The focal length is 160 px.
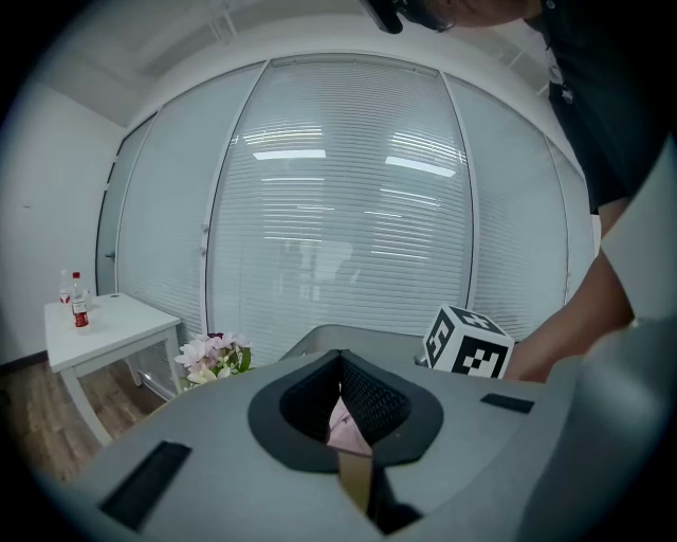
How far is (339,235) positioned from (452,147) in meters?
0.672

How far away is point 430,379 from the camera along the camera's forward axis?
63 millimetres

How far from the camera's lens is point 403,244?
0.553 m

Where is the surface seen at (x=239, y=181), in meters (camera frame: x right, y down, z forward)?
(-0.409, -0.383, 0.558)

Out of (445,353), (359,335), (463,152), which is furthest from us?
(463,152)

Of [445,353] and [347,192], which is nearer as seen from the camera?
[445,353]

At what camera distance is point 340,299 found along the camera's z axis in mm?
570

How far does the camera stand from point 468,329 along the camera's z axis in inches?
4.33

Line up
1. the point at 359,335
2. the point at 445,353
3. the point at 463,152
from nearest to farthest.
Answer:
the point at 445,353 < the point at 359,335 < the point at 463,152

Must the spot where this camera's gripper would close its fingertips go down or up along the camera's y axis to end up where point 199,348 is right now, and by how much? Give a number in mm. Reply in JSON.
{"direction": "down", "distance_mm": 96}

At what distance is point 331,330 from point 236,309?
48.1cm

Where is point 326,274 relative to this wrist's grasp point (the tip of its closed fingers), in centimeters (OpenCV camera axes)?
(-4.8, -4.7, 45.7)

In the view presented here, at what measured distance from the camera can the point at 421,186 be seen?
1.768ft

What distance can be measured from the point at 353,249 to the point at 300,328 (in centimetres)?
35.4

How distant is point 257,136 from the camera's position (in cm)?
54.5

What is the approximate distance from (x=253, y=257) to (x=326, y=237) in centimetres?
29.0

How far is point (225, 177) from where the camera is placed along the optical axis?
55.7cm

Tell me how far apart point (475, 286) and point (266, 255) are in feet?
2.741

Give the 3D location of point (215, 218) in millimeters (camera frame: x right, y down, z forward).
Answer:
(-517, -230, 565)

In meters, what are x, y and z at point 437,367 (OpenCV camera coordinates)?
(0.095, 0.090, 0.125)

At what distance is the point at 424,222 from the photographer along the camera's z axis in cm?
54.6

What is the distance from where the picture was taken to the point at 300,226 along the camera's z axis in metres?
0.561

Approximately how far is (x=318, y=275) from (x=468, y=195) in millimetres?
706

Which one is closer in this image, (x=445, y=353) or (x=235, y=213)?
(x=445, y=353)

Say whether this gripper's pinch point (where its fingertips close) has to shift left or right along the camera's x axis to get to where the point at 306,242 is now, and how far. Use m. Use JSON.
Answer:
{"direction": "left", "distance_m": 0.120}

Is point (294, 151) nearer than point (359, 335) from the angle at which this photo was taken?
No

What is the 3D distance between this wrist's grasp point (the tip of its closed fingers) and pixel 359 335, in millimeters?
222
